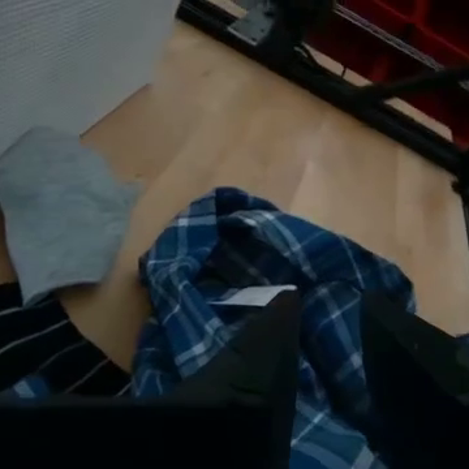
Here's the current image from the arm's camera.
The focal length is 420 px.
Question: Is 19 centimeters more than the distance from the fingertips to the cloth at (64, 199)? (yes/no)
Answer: no

